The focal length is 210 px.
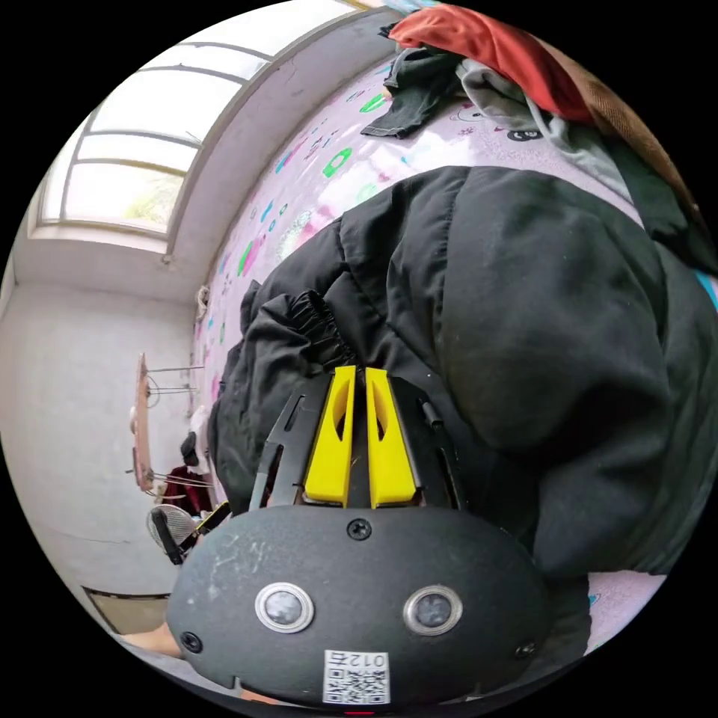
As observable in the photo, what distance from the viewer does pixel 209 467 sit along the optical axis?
151.1cm
